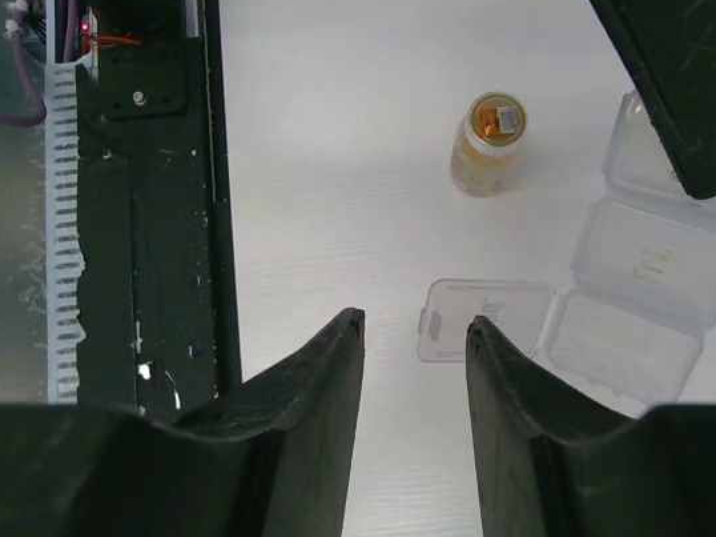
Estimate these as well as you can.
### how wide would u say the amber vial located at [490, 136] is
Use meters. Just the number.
0.044

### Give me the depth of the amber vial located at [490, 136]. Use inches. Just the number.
13.0

